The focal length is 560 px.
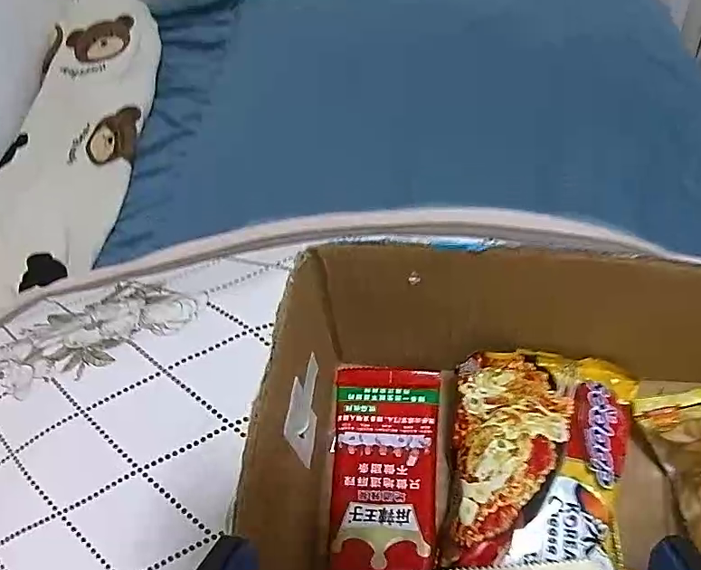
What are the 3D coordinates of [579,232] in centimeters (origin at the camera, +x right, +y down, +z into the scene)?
(18.4, -4.8, 42.7)

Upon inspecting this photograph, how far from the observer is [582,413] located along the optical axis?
265 millimetres

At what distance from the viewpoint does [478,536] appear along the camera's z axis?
23.2cm

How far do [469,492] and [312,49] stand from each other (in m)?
1.09

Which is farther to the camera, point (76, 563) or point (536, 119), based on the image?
point (536, 119)

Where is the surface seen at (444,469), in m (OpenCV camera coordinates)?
(0.049, 0.098, 0.284)

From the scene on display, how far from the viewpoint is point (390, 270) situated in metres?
0.26

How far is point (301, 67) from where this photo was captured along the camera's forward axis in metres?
1.10

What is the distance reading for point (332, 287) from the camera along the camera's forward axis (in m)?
0.27

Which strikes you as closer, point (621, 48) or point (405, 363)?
point (405, 363)

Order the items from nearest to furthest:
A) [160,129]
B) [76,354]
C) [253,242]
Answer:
[76,354]
[253,242]
[160,129]

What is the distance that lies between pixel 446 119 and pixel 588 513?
828 millimetres

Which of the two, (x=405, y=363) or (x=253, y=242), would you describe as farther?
(x=253, y=242)

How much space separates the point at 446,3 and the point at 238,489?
1264mm

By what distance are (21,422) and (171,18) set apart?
1295 mm

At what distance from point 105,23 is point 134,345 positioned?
1111 mm

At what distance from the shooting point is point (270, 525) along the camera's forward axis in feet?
0.69

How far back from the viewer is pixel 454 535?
241 millimetres

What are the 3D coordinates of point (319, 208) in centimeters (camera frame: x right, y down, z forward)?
(-5.1, -12.2, 88.3)

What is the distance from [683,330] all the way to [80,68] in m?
1.25

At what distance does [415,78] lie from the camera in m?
1.03

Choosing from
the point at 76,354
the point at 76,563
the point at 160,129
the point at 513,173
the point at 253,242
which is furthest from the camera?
the point at 160,129

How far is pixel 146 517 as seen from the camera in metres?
0.28
